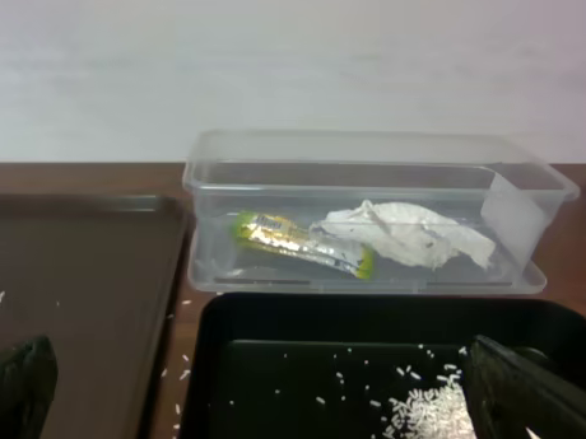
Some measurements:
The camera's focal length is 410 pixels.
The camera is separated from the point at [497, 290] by 39 cm.
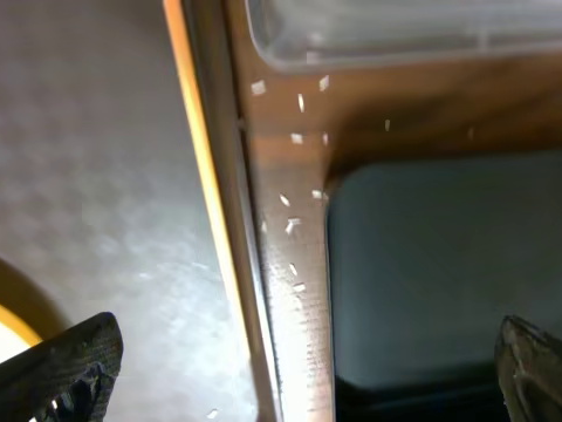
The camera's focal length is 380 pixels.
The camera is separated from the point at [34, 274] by 21 cm.
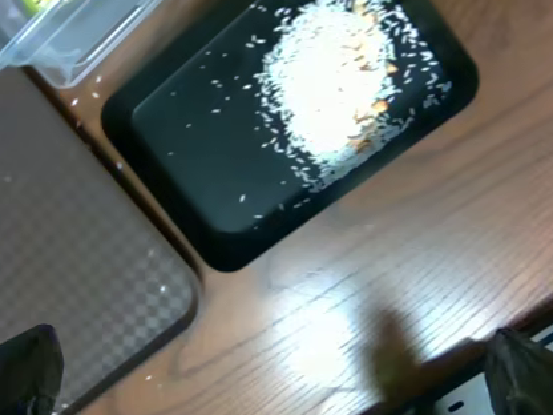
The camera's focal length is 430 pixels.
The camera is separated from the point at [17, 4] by 39 cm.
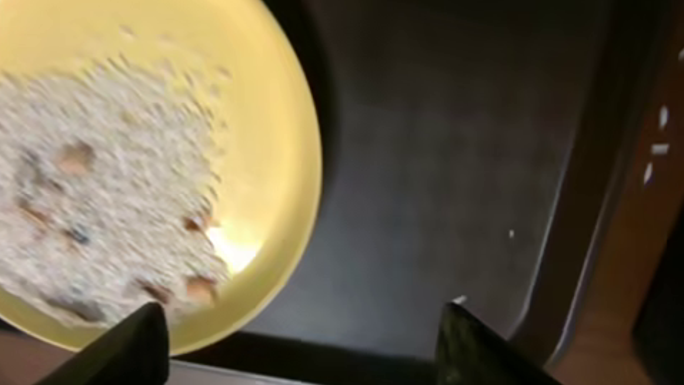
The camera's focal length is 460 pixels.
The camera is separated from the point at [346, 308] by 22 cm.
